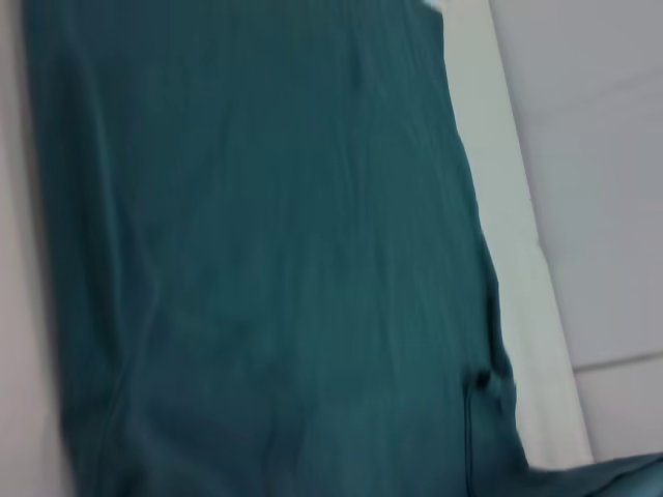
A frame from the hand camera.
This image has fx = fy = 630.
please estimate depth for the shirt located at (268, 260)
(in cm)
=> 31.5 centimetres
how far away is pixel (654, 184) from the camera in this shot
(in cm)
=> 83.8 centimetres
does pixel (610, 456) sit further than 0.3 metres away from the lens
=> yes
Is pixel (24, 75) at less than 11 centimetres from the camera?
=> no
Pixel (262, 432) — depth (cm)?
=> 27.6 centimetres
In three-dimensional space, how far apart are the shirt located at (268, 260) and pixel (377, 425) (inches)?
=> 4.8 inches
